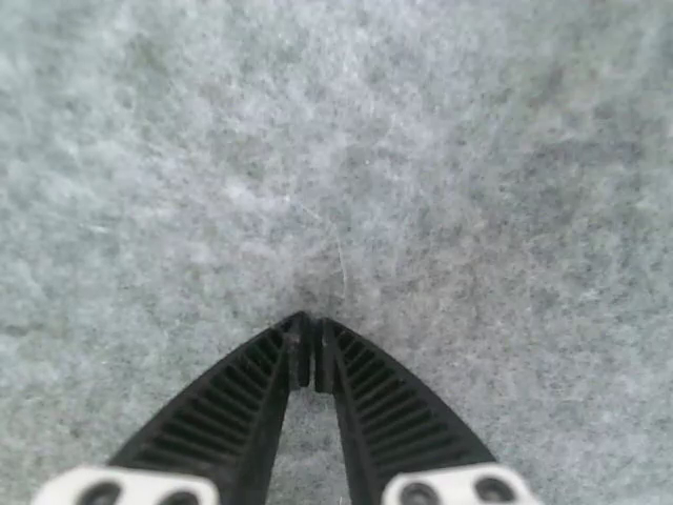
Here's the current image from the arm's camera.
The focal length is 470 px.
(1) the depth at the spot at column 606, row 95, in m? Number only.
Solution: 0.11
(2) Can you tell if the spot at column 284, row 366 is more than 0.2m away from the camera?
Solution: No.
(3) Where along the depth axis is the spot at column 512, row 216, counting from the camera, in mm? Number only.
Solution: 115
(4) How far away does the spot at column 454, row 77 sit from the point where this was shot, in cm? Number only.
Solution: 11
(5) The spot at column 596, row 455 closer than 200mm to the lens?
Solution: Yes.
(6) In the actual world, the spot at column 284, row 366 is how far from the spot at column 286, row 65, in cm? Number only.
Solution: 7
